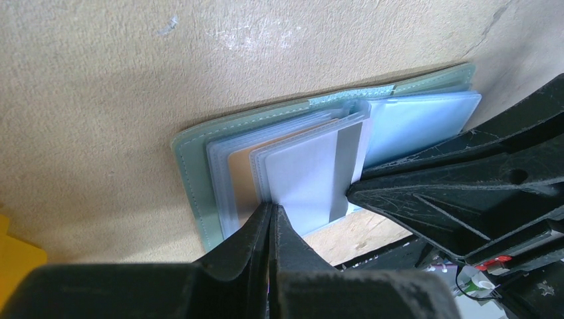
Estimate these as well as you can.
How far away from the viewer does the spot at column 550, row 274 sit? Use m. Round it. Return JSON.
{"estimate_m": 0.32}
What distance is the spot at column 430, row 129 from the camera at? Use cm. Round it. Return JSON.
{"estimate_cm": 16}
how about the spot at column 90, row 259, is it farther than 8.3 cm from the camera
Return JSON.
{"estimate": true}
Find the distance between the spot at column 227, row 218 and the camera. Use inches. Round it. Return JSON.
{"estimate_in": 6}
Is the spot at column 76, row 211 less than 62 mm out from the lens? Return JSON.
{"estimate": false}
